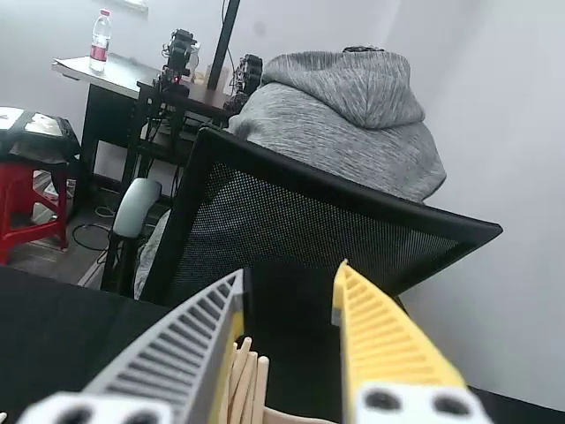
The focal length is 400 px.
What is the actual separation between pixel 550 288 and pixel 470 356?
279 mm

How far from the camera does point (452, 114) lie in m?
1.382

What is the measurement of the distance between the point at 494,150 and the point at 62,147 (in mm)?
1366

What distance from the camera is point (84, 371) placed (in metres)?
0.380

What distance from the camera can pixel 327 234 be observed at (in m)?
0.555

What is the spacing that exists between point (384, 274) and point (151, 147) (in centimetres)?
85.8

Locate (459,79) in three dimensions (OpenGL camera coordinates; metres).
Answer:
(0.649, 0.446, -1.402)

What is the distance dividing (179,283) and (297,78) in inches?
17.24

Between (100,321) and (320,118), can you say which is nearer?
(100,321)

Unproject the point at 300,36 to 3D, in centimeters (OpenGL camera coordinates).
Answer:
(12.1, 74.3, -175.2)

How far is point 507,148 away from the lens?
1105 mm

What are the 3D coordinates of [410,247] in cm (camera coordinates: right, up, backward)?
(19.9, -5.9, -58.2)

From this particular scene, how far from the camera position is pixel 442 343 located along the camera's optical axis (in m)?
1.141

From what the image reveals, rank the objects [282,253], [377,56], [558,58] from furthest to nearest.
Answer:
1. [558,58]
2. [377,56]
3. [282,253]

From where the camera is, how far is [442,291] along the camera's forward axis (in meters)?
1.195

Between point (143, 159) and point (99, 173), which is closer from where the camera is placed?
point (143, 159)

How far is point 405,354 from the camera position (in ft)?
0.291

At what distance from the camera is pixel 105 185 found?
1.940 metres

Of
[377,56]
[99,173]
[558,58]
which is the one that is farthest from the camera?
[99,173]

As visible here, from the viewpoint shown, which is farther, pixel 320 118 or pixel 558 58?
pixel 558 58

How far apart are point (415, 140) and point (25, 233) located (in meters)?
1.304

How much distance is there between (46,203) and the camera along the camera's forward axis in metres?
1.578

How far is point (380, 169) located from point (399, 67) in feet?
0.714
